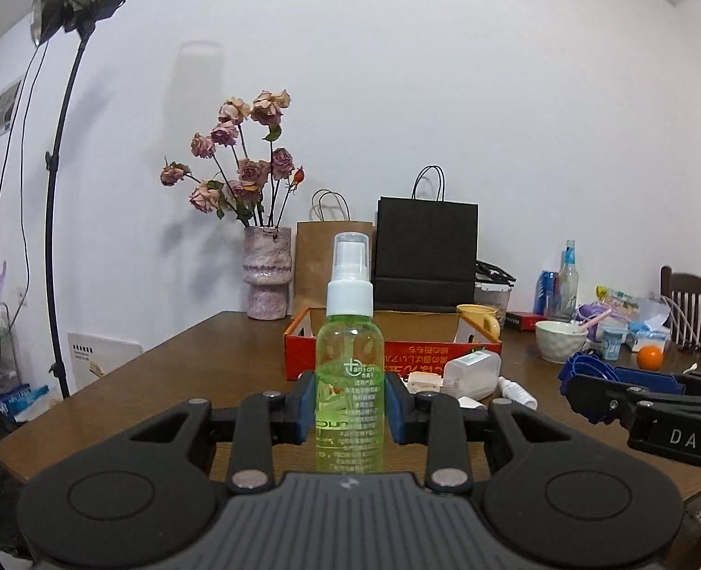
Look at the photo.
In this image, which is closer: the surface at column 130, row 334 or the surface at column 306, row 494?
The surface at column 306, row 494, by the look of it.
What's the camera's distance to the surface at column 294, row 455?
30.9 centimeters from the camera.
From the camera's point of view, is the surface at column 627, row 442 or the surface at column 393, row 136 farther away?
I think the surface at column 393, row 136.
